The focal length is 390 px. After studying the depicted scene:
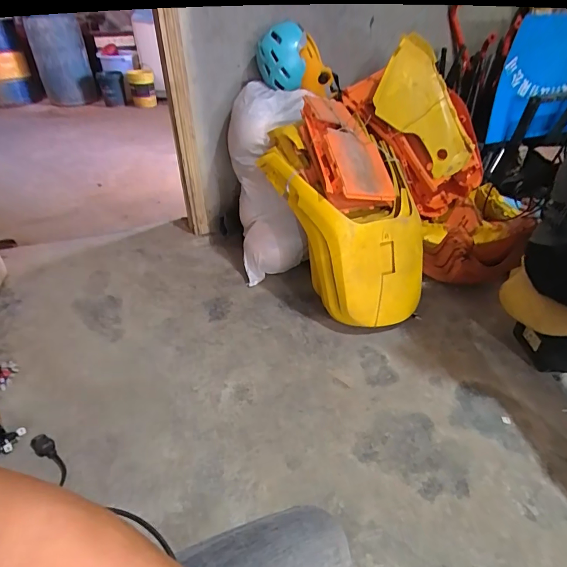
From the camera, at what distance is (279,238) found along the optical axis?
5.324 feet

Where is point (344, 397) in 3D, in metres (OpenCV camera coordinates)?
(0.174, 0.327, 1.132)

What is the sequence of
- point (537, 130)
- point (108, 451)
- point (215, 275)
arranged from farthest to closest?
point (537, 130) → point (215, 275) → point (108, 451)

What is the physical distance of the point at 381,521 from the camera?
854 mm

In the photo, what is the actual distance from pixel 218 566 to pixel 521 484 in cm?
83.4

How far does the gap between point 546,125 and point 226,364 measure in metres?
1.931

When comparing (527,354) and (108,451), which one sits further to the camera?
(527,354)

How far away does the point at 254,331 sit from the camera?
1.392m

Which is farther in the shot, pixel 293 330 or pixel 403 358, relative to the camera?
pixel 293 330

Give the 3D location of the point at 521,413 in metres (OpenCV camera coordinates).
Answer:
(0.648, 0.355, 1.075)

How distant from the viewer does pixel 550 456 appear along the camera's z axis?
97.3cm

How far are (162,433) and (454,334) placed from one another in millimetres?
976

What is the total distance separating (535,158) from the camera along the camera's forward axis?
6.474ft

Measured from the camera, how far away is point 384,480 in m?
0.927

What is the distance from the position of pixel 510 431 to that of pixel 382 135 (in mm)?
1178

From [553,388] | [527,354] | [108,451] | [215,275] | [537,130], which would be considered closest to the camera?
[108,451]

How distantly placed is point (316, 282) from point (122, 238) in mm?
1153

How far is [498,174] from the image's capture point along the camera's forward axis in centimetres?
210.9

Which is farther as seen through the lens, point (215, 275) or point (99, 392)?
point (215, 275)

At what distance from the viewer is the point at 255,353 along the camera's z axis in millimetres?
1295

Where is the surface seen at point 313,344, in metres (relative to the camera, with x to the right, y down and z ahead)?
(0.103, 0.206, 1.341)

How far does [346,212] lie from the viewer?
1.322 m

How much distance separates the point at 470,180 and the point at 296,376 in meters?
1.177
